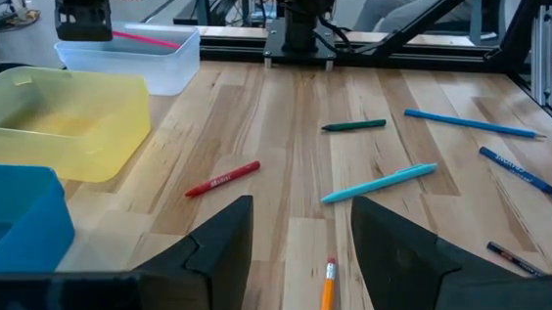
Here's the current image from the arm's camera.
Question: Euclidean distance, fingertips → the blue pencil at <472, 124>, in centimeters? Just the number.
Answer: 40.3

Question: Euclidean distance, fingertips → the light teal pen at <380, 183>, in centimeters? Just the number.
Answer: 24.2

Question: Euclidean distance, fingertips → the orange pencil at <326, 293>, in centimeters? Just the number.
Answer: 16.0

Question: Euclidean distance, fingertips → the dark green crayon at <354, 125>, in centimeters? Just the number.
Answer: 32.3

Question: Euclidean distance, fingertips → the red crayon at <223, 178>, in centimeters? Just the number.
Answer: 23.8

